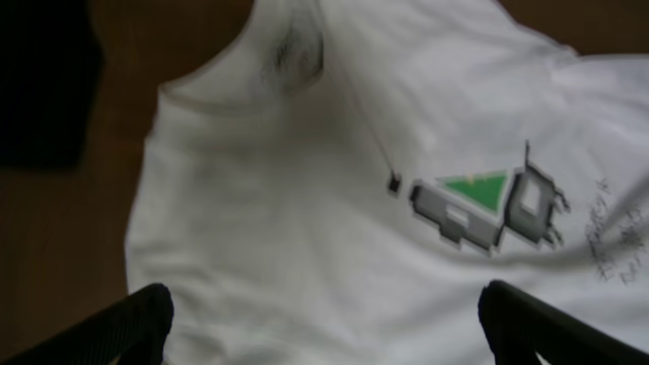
the creased T-shirt at pixel [320, 272] along-axis offset from the jaw tips - 3.9in
